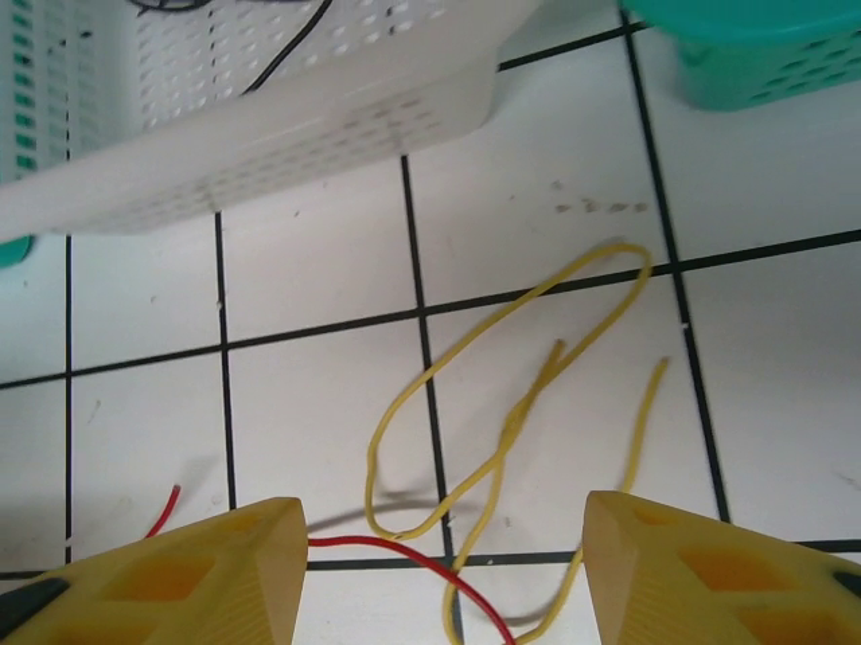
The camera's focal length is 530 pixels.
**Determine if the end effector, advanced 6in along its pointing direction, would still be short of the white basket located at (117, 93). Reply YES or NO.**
YES

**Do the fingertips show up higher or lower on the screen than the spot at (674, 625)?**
The fingertips are higher in the photo.

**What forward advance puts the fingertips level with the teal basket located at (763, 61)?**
9.2cm more.

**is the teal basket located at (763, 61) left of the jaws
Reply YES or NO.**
NO

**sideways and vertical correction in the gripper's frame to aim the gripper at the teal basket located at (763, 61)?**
The gripper should go 8.8cm right and 7.4cm up.

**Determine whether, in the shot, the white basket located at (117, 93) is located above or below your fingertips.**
The white basket located at (117, 93) appears above the fingertips in the shot.

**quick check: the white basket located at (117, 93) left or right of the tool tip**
I'm going with left.

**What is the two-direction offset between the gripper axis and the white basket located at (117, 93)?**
It's 17.0cm left and 5.9cm up.

